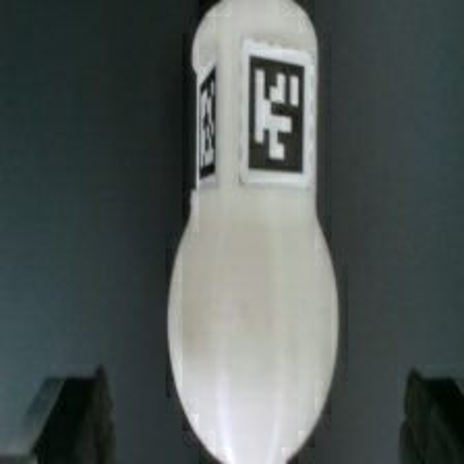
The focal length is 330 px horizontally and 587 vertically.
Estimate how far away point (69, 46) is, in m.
0.137
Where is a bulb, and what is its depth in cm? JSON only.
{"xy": [253, 313], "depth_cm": 9.5}
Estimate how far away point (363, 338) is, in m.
0.153
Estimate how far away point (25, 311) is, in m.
0.145
